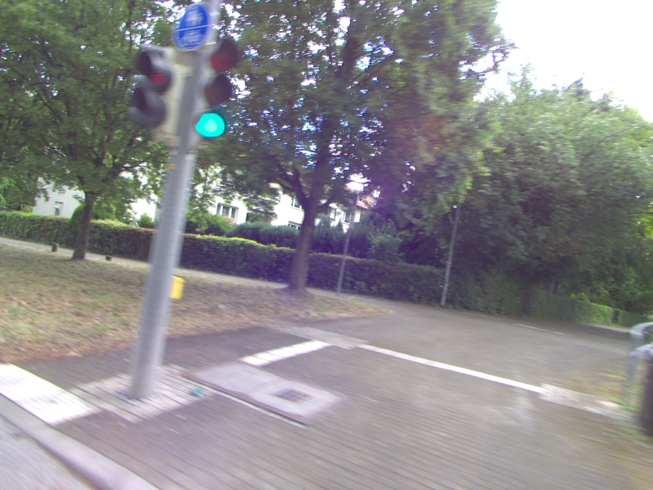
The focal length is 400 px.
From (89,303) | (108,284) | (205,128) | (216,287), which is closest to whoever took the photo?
(205,128)

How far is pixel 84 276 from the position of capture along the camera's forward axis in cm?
899

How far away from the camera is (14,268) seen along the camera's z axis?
8.89 metres

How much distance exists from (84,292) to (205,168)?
3172 millimetres

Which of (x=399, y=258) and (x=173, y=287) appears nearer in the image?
(x=173, y=287)

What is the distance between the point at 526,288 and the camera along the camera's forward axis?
1966 cm

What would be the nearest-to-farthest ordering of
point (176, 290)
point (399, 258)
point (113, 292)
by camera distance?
point (176, 290) → point (113, 292) → point (399, 258)

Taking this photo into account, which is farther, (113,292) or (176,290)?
(113,292)

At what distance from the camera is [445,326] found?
10243 mm

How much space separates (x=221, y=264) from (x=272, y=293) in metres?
8.22

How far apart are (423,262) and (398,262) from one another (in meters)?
3.44

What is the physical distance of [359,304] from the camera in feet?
39.2

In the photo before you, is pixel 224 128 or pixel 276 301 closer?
pixel 224 128

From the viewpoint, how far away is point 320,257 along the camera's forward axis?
17.1 m

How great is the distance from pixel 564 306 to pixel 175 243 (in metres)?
26.8

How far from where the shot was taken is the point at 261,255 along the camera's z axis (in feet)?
57.7

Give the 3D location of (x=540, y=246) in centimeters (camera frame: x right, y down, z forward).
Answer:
(846, 5, 1612)

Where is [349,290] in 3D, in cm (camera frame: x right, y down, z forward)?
(93, 182, 1653)

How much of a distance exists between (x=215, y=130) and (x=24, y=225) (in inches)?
1013

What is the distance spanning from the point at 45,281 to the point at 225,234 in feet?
39.5

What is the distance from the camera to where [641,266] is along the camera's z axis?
2305 centimetres

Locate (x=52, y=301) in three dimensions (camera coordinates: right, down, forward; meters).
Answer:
(-4.42, 0.89, 6.36)

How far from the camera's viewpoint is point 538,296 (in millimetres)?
21552
